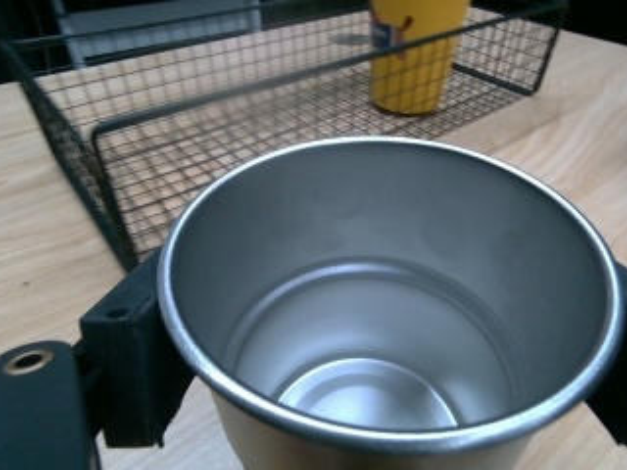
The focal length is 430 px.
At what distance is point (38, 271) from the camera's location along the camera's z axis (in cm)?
21.6

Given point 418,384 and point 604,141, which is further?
point 604,141

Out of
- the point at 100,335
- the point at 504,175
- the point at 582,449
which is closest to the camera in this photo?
the point at 100,335

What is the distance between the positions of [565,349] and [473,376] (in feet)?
0.12

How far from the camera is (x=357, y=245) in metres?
0.11

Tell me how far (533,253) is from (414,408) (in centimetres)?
5.4

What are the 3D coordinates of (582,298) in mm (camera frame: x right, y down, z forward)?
(45, 11, 69)

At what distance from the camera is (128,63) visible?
0.44 metres

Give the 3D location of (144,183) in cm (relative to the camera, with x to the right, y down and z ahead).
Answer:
(-10.7, -3.3, 27.3)

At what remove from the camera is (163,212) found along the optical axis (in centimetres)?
25.0

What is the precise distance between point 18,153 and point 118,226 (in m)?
0.17

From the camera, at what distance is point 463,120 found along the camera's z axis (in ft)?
1.12

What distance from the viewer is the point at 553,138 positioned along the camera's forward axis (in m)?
0.32

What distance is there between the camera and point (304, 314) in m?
0.12

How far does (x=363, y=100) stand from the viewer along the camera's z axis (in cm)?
36.6

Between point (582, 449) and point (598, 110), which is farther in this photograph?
point (598, 110)

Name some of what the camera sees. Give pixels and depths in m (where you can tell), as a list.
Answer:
- basket [110,147]
- yellow cup [414,59]: 0.309 m

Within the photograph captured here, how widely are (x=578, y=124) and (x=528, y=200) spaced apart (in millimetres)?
322
